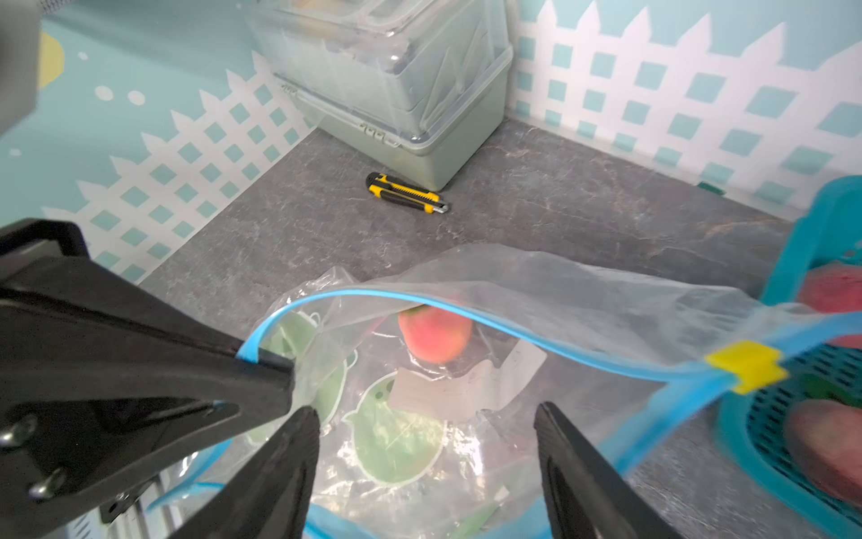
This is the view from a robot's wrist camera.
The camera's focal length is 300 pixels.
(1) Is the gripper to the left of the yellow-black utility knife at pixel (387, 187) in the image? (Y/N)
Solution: N.
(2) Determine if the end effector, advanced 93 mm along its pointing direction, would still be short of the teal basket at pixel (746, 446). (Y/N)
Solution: N.
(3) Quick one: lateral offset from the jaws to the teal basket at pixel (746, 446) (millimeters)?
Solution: Right 206 mm.
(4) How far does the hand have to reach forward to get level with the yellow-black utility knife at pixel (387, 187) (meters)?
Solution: 0.44 m.
